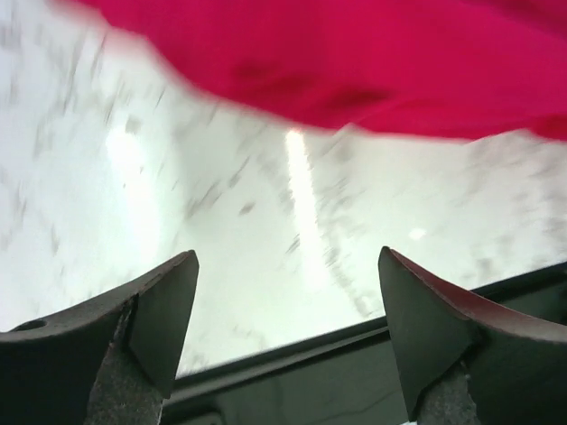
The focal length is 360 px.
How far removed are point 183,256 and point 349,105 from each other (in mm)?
185

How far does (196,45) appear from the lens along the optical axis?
220 mm

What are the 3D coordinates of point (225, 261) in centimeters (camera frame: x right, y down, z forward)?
(-4.9, 4.1, 29.9)

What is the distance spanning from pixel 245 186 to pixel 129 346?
0.21 meters

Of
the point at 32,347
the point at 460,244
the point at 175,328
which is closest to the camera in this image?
the point at 32,347

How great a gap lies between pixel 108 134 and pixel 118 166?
0.076ft

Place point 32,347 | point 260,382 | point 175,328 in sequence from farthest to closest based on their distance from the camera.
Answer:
point 260,382 → point 175,328 → point 32,347

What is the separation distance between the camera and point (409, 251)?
1.123 ft

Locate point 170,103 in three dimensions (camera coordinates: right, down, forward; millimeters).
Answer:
(-83, -80, 259)

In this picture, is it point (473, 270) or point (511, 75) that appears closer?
point (511, 75)

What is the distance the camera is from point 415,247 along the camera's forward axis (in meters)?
0.34

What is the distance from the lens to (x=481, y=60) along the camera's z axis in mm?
271

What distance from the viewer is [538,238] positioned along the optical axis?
382 mm

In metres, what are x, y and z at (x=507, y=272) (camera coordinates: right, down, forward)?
(0.248, 0.066, 0.382)

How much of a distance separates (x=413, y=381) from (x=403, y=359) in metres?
0.01

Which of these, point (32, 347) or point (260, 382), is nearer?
point (32, 347)

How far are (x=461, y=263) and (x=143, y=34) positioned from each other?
35.3 cm

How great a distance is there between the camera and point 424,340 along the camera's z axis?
98 millimetres

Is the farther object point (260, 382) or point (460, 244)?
point (460, 244)

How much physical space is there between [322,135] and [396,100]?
0.209 ft

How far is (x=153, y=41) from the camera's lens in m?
0.22

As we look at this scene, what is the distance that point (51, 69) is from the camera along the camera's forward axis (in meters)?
0.24

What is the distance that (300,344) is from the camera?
338mm
